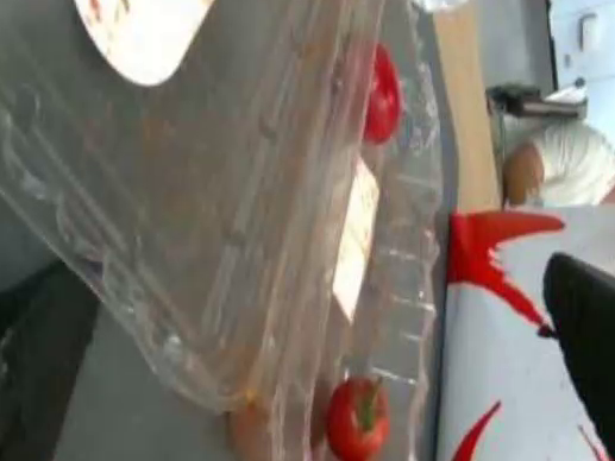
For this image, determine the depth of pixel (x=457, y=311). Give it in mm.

429 millimeters

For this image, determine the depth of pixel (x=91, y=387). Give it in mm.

117 millimeters

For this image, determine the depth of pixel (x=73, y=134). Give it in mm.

116 millimeters

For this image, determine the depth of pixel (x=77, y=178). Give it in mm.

116 millimeters

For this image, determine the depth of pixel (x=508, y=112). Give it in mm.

2479 millimeters

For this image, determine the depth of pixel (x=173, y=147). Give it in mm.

144 millimeters

